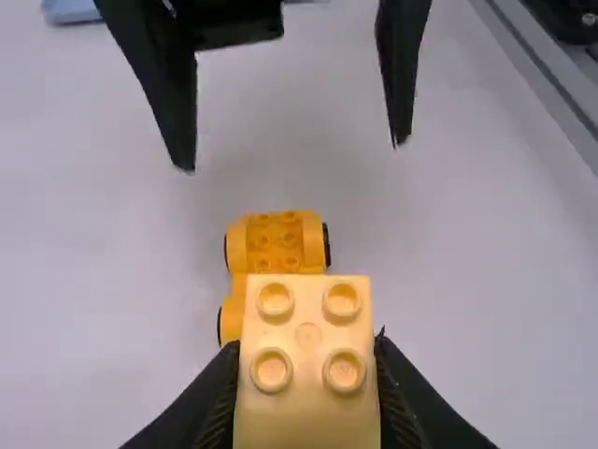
Between the spot at pixel column 145, row 100 and the spot at pixel column 407, row 50, how far is it, in cm? -> 28.1 centimeters.
please estimate depth for the spot at pixel column 377, row 238
In cm, please. -> 23.6 centimeters.
What's the length of the vector from the square pale-yellow plastic block near column 307, row 407 to the spot at pixel column 289, row 101, in cm? -> 28.7 centimeters.
Kindly provide the distance between the spot at pixel column 253, row 378 and the spot at pixel column 377, row 238. In cm, please. -> 16.7 centimeters.
Need depth of the square pale-yellow plastic block near column 307, row 407 from the camera. In cm, please. -> 8.1 centimeters.
Identify the one closer to the camera: the spot at pixel column 433, row 21 or the spot at pixel column 289, row 101. -> The spot at pixel column 289, row 101.
the spot at pixel column 145, row 100 or the spot at pixel column 28, row 34 nearer to camera -> The spot at pixel column 145, row 100.
